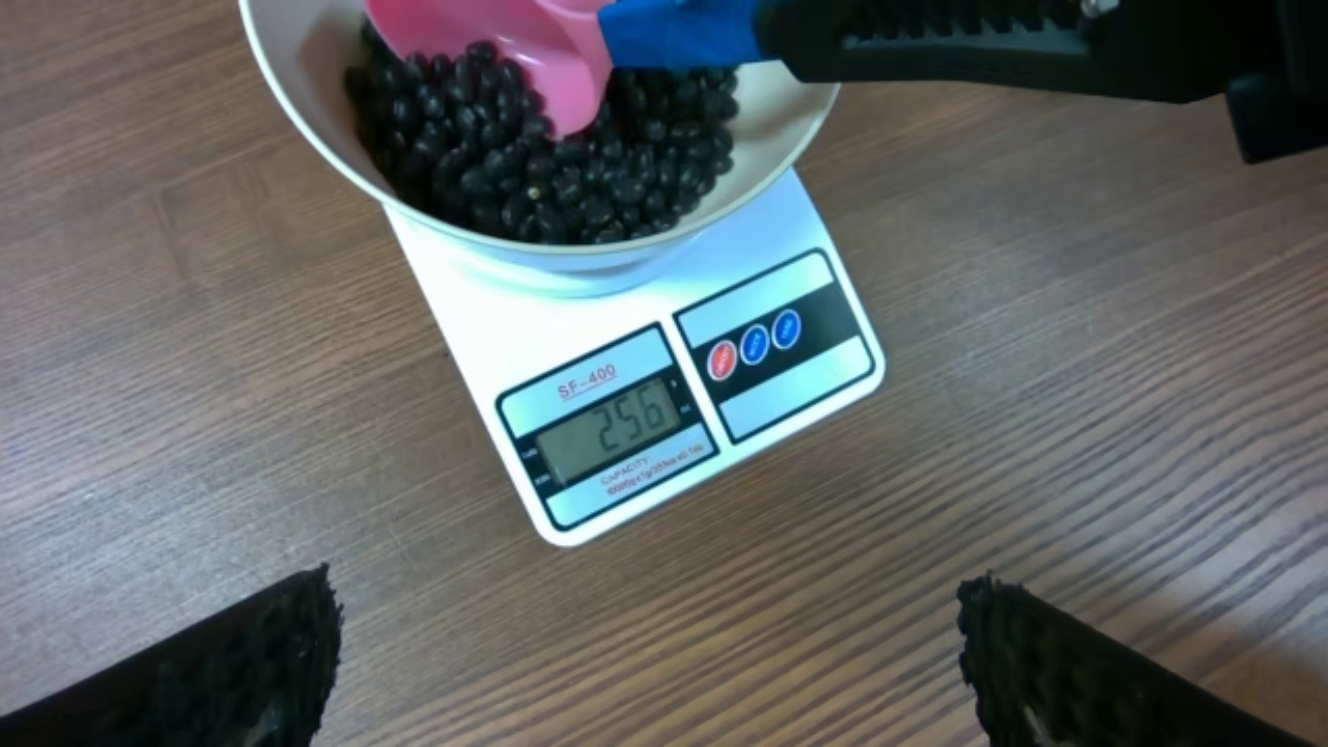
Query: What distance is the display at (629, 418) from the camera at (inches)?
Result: It's roughly 10 inches from the lens.
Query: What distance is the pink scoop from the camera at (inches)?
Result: It's roughly 8 inches from the lens.
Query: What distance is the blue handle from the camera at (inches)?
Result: It's roughly 7 inches from the lens.
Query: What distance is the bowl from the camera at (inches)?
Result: It's roughly 8 inches from the lens.
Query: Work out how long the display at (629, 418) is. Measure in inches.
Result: 2 inches end to end.
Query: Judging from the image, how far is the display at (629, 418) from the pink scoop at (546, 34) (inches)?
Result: The distance is about 5 inches.
